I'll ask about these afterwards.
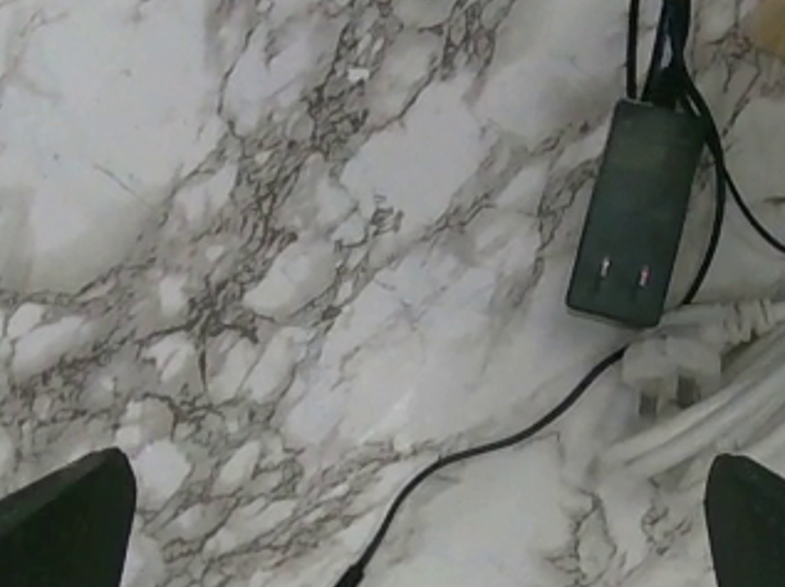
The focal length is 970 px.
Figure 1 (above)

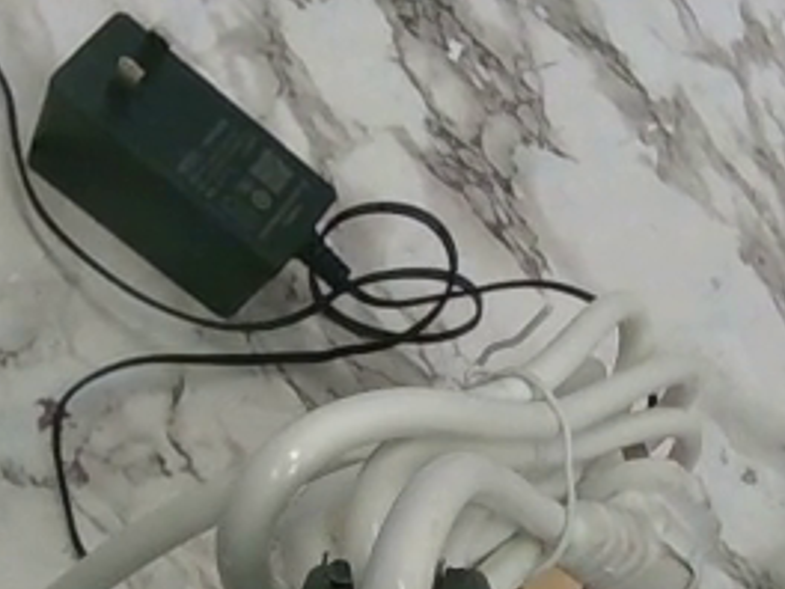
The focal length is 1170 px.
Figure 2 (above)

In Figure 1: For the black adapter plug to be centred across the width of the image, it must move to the left.
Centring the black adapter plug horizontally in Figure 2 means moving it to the right.
